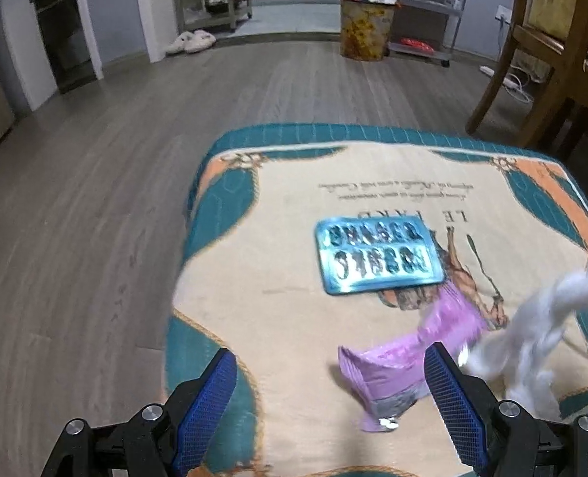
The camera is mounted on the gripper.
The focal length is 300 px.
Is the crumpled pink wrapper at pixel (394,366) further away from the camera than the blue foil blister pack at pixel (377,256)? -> no
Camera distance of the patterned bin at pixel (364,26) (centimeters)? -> 98.5 centimeters.
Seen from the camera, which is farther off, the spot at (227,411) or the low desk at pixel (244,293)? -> The low desk at pixel (244,293), by depth.
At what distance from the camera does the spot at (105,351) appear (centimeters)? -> Somewhere near 42.2 centimeters.
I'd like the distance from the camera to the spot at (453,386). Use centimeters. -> It's about 7.6 centimeters away.
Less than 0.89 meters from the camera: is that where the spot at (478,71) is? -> no
